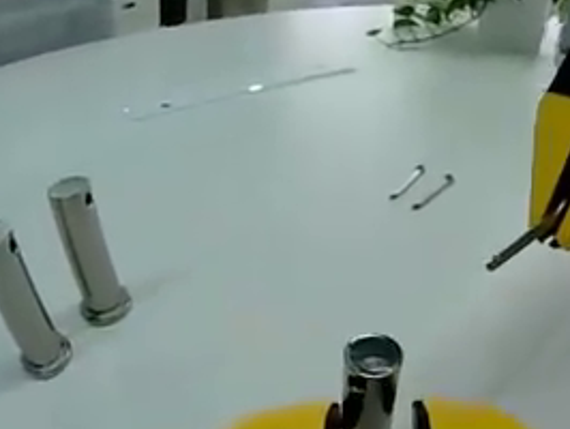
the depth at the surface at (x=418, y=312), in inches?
7.7 inches
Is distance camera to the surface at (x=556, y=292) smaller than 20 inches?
yes
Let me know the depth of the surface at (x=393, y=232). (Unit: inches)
9.9 inches
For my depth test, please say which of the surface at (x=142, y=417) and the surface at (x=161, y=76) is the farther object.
the surface at (x=161, y=76)
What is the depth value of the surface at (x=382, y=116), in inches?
16.2 inches
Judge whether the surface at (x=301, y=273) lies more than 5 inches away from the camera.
yes
